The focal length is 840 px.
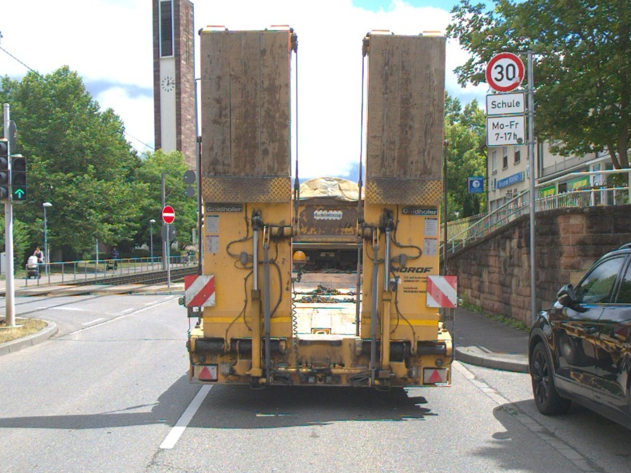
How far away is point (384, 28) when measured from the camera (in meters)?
7.73

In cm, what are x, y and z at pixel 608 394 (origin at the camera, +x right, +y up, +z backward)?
(226, -116, -642)

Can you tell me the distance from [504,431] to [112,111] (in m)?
54.5

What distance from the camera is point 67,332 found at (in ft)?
51.1

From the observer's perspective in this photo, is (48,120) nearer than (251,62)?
No

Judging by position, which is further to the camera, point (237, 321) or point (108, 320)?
point (108, 320)

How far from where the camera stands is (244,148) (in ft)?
24.7

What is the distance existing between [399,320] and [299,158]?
171 centimetres

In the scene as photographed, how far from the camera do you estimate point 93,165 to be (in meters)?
57.6

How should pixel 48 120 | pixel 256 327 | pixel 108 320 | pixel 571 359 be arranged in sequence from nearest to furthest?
pixel 571 359
pixel 256 327
pixel 108 320
pixel 48 120

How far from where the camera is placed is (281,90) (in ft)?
24.7

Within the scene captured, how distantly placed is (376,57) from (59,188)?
164 ft

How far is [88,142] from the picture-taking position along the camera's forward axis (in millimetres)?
57790

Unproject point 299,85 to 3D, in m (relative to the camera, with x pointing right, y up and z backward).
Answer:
(-0.15, 1.33, -7.81)

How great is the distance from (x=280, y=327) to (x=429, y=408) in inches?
65.2

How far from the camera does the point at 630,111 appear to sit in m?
15.4

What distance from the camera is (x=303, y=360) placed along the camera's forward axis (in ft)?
26.3

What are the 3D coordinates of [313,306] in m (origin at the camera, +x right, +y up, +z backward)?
(-0.02, -0.76, -9.56)

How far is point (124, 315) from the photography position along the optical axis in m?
19.6

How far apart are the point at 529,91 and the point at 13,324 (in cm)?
1066

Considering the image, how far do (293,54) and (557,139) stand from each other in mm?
10972

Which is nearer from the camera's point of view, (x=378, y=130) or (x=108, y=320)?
(x=378, y=130)

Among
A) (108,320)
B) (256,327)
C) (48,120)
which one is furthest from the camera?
(48,120)
